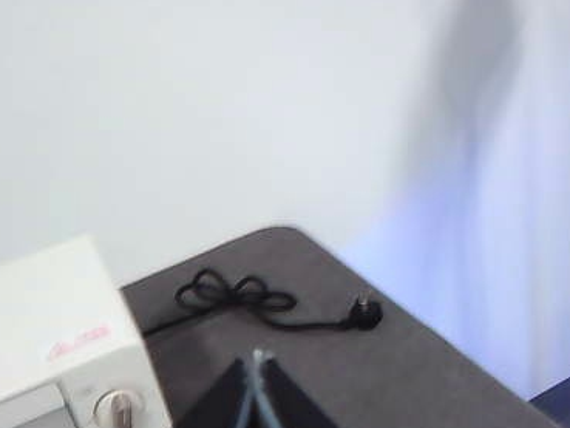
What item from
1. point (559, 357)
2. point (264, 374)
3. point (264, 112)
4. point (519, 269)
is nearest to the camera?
point (264, 374)

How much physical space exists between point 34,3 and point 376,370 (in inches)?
21.56

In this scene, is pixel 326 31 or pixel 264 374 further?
pixel 326 31

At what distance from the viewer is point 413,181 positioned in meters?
1.132

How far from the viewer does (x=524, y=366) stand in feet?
4.742

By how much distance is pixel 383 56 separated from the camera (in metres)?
1.017

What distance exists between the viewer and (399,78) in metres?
1.044

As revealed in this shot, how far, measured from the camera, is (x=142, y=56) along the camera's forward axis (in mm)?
854

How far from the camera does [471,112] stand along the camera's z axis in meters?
1.132

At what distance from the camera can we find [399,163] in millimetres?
1103

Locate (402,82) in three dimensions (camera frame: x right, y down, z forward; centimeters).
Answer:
(17.4, -19.5, 105.0)

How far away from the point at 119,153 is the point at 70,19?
0.173 m

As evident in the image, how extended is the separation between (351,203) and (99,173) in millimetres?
400

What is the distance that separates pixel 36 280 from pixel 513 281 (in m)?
0.982

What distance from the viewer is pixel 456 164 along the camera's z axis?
3.803 feet

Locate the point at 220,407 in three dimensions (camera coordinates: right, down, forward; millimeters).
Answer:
(-10, 29, 105)

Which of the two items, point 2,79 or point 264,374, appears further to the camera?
point 2,79

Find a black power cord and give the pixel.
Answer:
[264,300]
